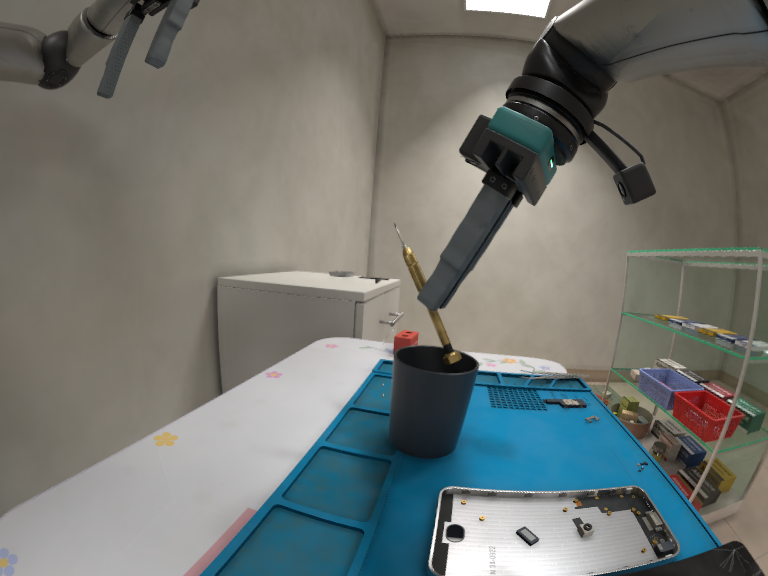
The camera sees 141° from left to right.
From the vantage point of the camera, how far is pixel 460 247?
0.693ft

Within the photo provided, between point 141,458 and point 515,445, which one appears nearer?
point 141,458

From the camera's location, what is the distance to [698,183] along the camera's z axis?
156.9 cm

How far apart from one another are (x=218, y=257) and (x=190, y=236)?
12.4cm

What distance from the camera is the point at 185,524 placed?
0.387 feet

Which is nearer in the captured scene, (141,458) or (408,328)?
(141,458)

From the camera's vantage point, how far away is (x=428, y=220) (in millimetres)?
2138

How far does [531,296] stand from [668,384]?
117.8 cm

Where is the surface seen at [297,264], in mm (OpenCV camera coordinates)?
(-352, -96, 1240)

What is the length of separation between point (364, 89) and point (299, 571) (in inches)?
86.39

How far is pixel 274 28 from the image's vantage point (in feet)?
2.548

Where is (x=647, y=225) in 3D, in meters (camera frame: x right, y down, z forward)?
(2.001, -0.475, 1.753)

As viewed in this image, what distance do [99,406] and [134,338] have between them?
0.170 m

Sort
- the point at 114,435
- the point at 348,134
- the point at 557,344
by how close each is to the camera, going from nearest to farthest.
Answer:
the point at 114,435 → the point at 348,134 → the point at 557,344

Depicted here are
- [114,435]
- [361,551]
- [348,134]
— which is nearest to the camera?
[361,551]

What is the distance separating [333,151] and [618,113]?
2.230 m

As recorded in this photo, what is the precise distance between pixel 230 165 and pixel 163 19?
68.7 centimetres

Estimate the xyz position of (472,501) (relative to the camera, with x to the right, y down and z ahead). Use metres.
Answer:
(0.058, 0.140, 0.166)

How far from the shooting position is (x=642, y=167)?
14.7cm

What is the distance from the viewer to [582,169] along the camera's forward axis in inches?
72.67

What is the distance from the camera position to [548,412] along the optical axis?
0.955ft

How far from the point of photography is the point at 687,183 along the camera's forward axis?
160.5cm

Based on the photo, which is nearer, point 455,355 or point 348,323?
point 455,355
